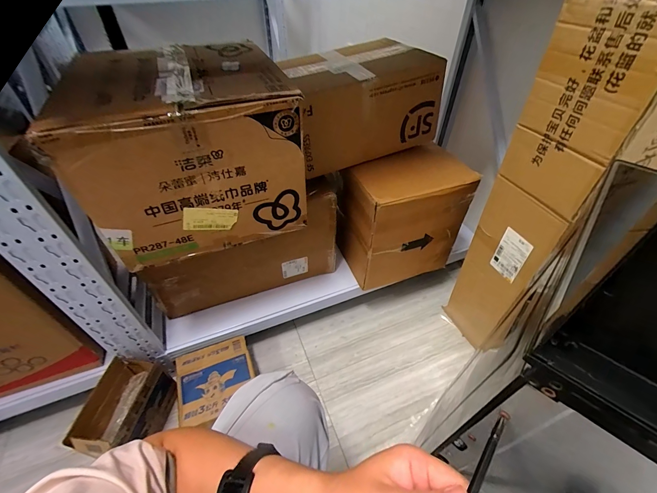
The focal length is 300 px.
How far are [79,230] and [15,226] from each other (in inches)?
7.29

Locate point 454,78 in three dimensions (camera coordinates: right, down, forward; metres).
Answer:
(0.454, -0.602, 1.073)

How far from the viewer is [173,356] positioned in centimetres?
84.5

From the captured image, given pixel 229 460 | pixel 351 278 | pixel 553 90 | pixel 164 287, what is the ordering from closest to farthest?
pixel 229 460 < pixel 553 90 < pixel 164 287 < pixel 351 278

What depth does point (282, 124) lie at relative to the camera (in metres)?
0.520

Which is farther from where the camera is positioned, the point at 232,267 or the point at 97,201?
the point at 232,267

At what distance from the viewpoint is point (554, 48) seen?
0.516m

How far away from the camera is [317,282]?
3.214ft

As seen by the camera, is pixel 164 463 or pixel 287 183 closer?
pixel 164 463

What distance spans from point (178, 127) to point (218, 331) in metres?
0.611

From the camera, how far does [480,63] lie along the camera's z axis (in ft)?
3.260

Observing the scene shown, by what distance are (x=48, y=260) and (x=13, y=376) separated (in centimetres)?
42.6

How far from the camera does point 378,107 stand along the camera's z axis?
739mm

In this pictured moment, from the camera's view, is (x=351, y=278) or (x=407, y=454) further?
(x=351, y=278)

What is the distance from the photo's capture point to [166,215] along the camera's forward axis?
551 mm

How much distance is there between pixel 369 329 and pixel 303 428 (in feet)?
2.113

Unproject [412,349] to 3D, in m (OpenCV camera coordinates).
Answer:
(0.274, 0.336, 0.974)

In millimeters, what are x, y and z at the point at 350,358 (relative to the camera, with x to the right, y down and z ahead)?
(69, 356, 953)

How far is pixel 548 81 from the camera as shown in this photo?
1.755 ft

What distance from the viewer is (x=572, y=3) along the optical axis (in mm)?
471

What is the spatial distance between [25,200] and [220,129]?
1.029ft

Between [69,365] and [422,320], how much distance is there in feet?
3.399

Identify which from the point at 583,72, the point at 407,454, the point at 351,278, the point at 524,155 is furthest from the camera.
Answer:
the point at 351,278
